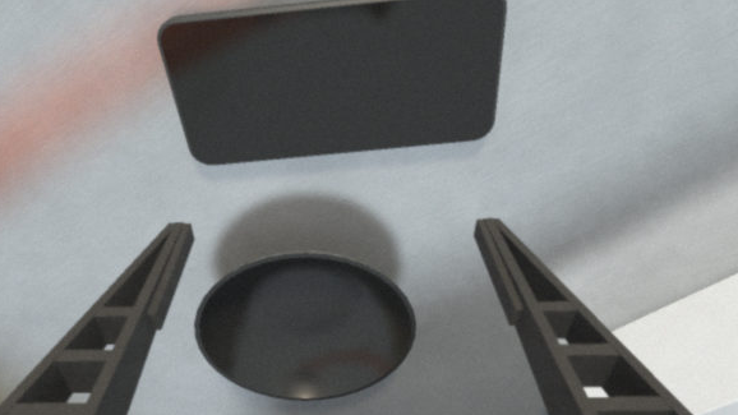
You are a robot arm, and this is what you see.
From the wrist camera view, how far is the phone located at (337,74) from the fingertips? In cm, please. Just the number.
11.3
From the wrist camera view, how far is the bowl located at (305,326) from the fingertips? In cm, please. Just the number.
21.4
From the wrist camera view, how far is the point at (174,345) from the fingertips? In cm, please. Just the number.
25.9
